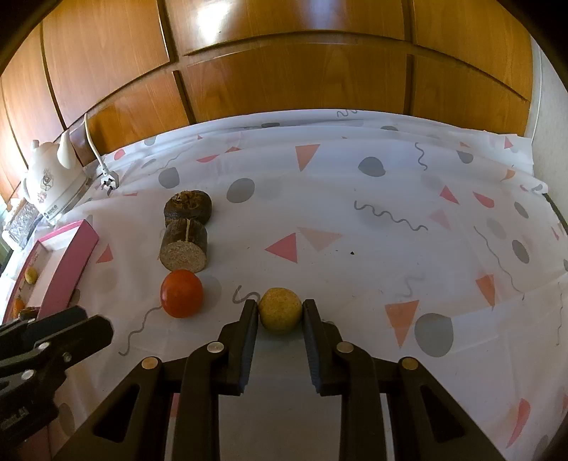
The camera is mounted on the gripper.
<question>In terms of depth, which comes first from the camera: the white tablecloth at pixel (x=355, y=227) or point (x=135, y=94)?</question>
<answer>the white tablecloth at pixel (x=355, y=227)</answer>
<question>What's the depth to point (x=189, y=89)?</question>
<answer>28.1 centimeters</answer>
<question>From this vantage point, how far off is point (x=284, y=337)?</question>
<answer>11.5 centimeters</answer>
